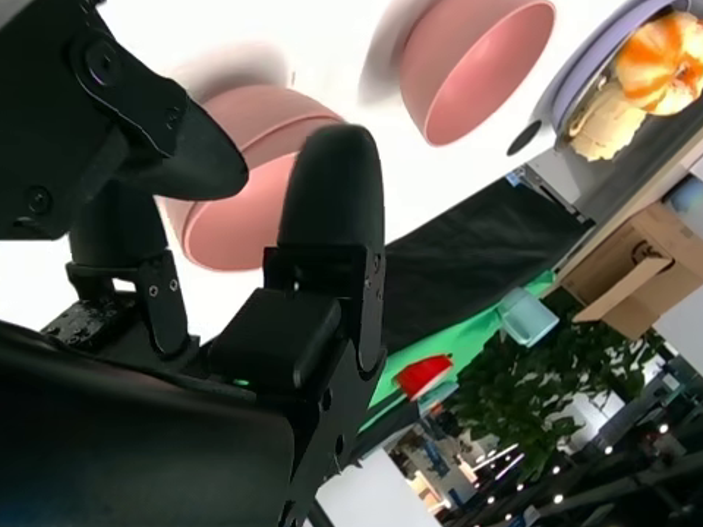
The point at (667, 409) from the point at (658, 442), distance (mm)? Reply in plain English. In the real scene, the point at (667, 409) and the point at (658, 442) are separated by 305 mm, point to point.
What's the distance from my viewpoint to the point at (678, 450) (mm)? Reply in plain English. Seen from the camera, the point at (678, 450) lies at a depth of 4636 mm.
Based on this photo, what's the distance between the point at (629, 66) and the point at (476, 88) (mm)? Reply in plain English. As the crow flies, the point at (629, 66) to the point at (476, 88) is 277 mm.
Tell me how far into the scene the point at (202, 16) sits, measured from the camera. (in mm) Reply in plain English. From the lens, the point at (202, 16) is about 281 mm away.
